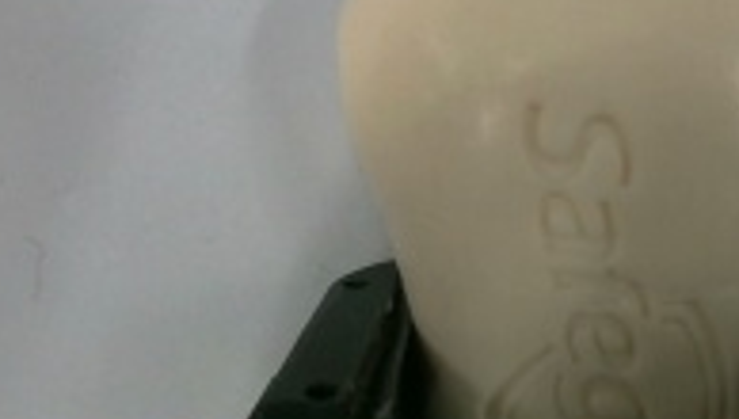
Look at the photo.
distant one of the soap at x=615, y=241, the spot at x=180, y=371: the spot at x=180, y=371
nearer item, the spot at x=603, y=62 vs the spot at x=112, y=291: the spot at x=603, y=62
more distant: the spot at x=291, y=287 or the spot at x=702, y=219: the spot at x=291, y=287
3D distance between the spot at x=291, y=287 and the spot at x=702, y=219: 6cm
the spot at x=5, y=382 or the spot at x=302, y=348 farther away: the spot at x=5, y=382
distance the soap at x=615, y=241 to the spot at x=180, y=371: 6cm
